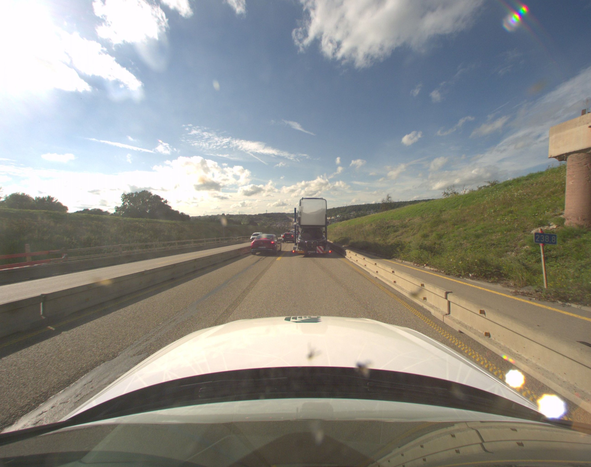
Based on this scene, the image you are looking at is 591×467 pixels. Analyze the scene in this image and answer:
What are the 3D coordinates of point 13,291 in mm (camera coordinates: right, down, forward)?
(-8337, 1719, 6449)

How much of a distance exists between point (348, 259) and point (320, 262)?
6.05ft

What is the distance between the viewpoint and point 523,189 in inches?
497

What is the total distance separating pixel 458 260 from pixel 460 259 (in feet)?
0.53

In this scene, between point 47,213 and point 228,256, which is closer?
point 228,256

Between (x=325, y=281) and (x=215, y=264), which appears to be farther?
(x=215, y=264)

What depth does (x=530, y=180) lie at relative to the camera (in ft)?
49.4

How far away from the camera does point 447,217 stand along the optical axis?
56.8 feet

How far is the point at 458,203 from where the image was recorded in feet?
68.5

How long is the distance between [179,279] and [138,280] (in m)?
1.45

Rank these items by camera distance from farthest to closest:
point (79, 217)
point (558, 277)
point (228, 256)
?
1. point (79, 217)
2. point (228, 256)
3. point (558, 277)

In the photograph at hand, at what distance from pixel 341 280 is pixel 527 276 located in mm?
5037

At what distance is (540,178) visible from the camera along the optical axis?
14.0m

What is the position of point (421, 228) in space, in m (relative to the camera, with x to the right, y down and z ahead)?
(10.95, -0.30, 19.86)

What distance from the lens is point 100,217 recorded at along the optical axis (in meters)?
56.9

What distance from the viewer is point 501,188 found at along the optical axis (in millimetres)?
17337

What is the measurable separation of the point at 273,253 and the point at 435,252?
953 centimetres

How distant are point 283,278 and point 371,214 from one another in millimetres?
58543

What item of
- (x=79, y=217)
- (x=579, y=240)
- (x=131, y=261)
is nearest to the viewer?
(x=579, y=240)

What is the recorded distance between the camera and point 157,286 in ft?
21.0

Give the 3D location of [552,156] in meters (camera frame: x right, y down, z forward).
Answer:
(10.49, -3.12, 9.19)

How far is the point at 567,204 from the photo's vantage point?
8.81 m

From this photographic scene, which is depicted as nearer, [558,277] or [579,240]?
[558,277]
